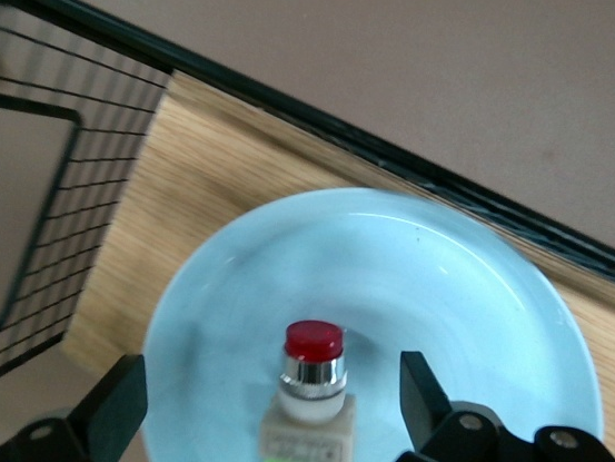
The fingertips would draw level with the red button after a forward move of 0.8 cm.
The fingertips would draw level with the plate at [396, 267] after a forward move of 2.3 cm.
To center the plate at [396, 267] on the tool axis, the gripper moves 5.0 cm to the right and 3.1 cm up.
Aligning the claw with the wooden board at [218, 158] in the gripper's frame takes 2.8 cm to the left and 7.8 cm up.
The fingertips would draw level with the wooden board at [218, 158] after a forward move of 3.8 cm.
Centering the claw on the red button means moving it 1.5 cm to the right and 0.5 cm up.
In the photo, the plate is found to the right of the gripper.
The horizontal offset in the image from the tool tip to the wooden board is 2.8 cm to the left.
